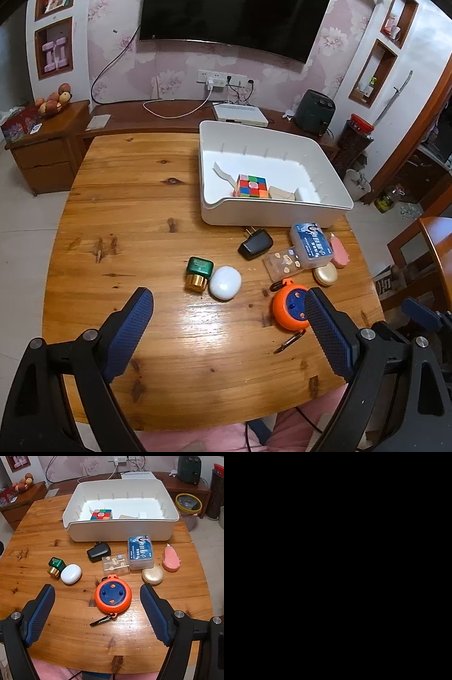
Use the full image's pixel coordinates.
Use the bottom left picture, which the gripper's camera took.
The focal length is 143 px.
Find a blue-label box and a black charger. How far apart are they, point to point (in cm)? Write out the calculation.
Blue-label box: at (140, 552), depth ≈ 30.8 cm
Black charger: at (98, 552), depth ≈ 35.7 cm
Gap in the image plane ≈ 9.2 cm
Depth gap = 35.7 − 30.8 = 4.9 cm
Straight-line distance = √(gap in the image plane² + depth gap²) = √(9.2² + 4.9²) = 10.4 cm
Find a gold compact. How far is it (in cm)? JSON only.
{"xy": [152, 576], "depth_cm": 29.5}
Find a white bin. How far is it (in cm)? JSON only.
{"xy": [121, 529], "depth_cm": 35.1}
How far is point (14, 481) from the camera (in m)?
1.346
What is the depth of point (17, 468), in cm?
124.1
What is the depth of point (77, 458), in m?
1.262
